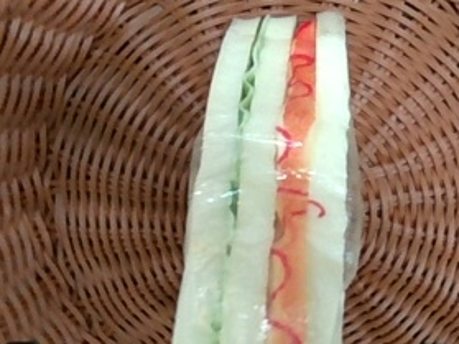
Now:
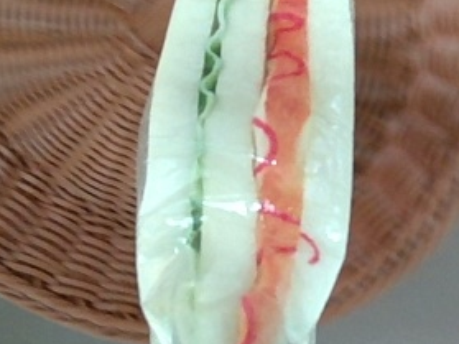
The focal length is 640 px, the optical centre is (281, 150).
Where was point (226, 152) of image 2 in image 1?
moved
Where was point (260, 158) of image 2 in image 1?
moved
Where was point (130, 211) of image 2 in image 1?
out of view
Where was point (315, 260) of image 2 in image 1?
moved
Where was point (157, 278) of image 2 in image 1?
moved
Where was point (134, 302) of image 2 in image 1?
out of view
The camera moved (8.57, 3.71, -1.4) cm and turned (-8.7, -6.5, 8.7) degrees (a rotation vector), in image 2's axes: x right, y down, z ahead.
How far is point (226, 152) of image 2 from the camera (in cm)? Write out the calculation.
In image 1: it moved, so can't triangulate
Estimated depth ≈ 13.8 cm
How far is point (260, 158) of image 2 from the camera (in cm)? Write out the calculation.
In image 1: it moved, so can't triangulate
Estimated depth ≈ 13.8 cm
